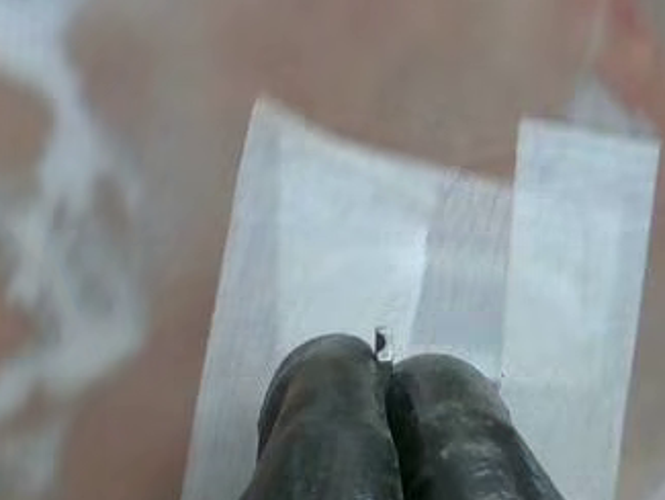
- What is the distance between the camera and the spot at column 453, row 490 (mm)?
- 65 mm
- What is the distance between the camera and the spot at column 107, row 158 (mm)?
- 105 mm
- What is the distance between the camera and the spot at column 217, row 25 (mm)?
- 110 mm
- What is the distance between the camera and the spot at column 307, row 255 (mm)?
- 119 mm
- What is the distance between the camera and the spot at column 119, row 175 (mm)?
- 106 mm
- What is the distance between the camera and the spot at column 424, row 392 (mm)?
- 99 mm
